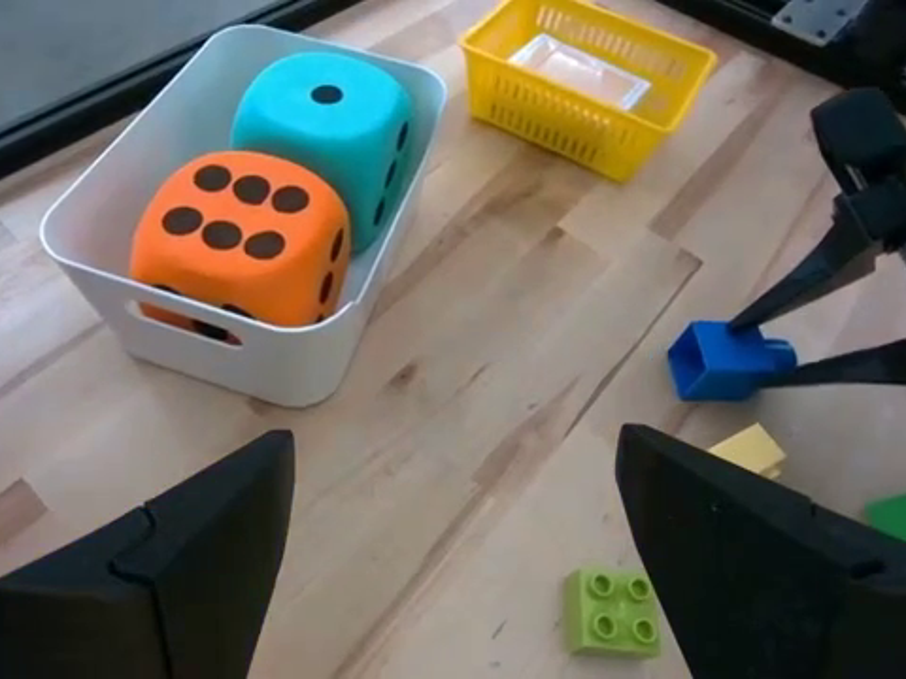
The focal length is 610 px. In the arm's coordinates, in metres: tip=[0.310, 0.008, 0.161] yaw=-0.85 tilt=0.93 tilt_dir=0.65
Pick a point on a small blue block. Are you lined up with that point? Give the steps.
Small blue block: pixel (721, 361)
Going straight down, the gripper lands at: (387, 622)
Offset right in the image ≈ 0.166 m
Offset up in the image ≈ 0.119 m
Image right, in the arm's axes = (cos(yaw), sin(yaw)) = (cos(-0.85), sin(-0.85)) = (0.660, -0.751)
Image up, in the arm's axes = (-sin(yaw), cos(yaw)) = (0.751, 0.660)
Move = offset right × image right + offset up × image up = 0.166 × (0.660, -0.751) + 0.119 × (0.751, 0.660) = (0.199, -0.046) m
Goal = tip + move = (0.310, 0.008) + (0.199, -0.046) = (0.509, -0.038) m
Length of the move = √(0.199² + (-0.046)²) = 0.204 m
Lined up (within 0.02 m)? 0.204 ≥ 0.02, so no
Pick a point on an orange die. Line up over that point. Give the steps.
Orange die: pixel (242, 232)
Going straight down, the gripper lands at: (387, 622)
Offset right in the image ≈ -0.069 m
Offset up in the image ≈ 0.139 m
Image right, in the arm's axes = (cos(yaw), sin(yaw)) = (cos(-0.85), sin(-0.85)) = (0.660, -0.751)
Image up, in the arm's axes = (-sin(yaw), cos(yaw)) = (0.751, 0.660)
Move = offset right × image right + offset up × image up = -0.069 × (0.660, -0.751) + 0.139 × (0.751, 0.660) = (0.059, 0.144) m
Goal = tip + move = (0.310, 0.008) + (0.059, 0.144) = (0.369, 0.152) m
Length of the move = √(0.059² + 0.144²) = 0.156 m
Lined up before the move (within 0.02 m)? 0.156 ≥ 0.02, so no
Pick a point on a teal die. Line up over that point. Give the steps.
Teal die: pixel (327, 106)
Going straight down, the gripper lands at: (387, 622)
Offset right in the image ≈ -0.040 m
Offset up in the image ≈ 0.228 m
Image right, in the arm's axes = (cos(yaw), sin(yaw)) = (cos(-0.85), sin(-0.85)) = (0.660, -0.751)
Image up, in the arm's axes = (-sin(yaw), cos(yaw)) = (0.751, 0.660)
Move = offset right × image right + offset up × image up = -0.040 × (0.660, -0.751) + 0.228 × (0.751, 0.660) = (0.145, 0.181) m
Goal = tip + move = (0.310, 0.008) + (0.145, 0.181) = (0.455, 0.189) m
Length of the move = √(0.145² + 0.181²) = 0.232 m
Lined up before the move (within 0.02 m)? 0.232 ≥ 0.02, so no
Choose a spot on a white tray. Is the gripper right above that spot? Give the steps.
White tray: pixel (285, 366)
Going straight down, the gripper lands at: (387, 622)
Offset right in the image ≈ -0.049 m
Offset up in the image ≈ 0.097 m
Image right, in the arm's axes = (cos(yaw), sin(yaw)) = (cos(-0.85), sin(-0.85)) = (0.660, -0.751)
Image up, in the arm's axes = (-sin(yaw), cos(yaw)) = (0.751, 0.660)
Move = offset right × image right + offset up × image up = -0.049 × (0.660, -0.751) + 0.097 × (0.751, 0.660) = (0.041, 0.101) m
Goal = tip + move = (0.310, 0.008) + (0.041, 0.101) = (0.351, 0.109) m
Length of the move = √(0.041² + 0.101²) = 0.109 m
Lined up (within 0.02 m)? 0.109 ≥ 0.02, so no
